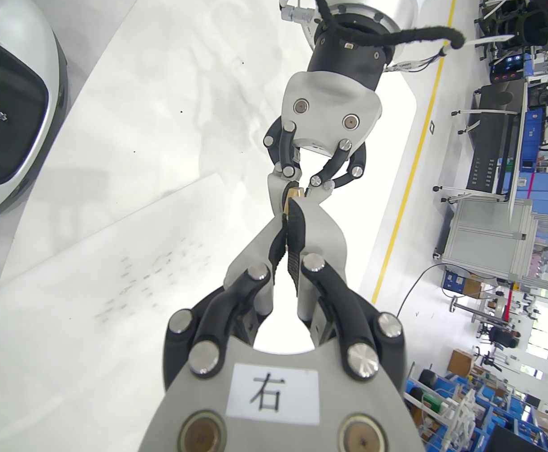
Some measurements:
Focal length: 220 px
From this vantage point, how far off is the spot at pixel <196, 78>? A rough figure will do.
~0.26 metres
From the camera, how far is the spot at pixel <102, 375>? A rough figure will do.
~0.26 metres
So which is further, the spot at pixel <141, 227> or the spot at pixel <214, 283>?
the spot at pixel <214, 283>
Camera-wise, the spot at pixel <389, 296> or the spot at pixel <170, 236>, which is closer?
the spot at pixel <170, 236>
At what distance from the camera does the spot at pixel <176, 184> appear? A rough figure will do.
~0.27 metres
